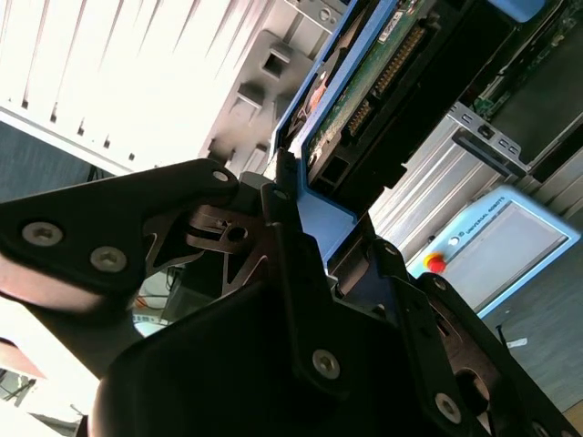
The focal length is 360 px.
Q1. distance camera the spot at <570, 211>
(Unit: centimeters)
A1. Around 62.6 centimetres.

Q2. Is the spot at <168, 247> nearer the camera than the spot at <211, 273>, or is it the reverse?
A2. Pretty sure it's the spot at <168, 247>.

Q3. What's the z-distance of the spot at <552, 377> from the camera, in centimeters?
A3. The depth is 229.8 centimetres.

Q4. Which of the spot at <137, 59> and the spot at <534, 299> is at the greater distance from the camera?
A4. The spot at <534, 299> is the farther one.

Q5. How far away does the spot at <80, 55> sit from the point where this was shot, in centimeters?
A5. Around 48.2 centimetres.

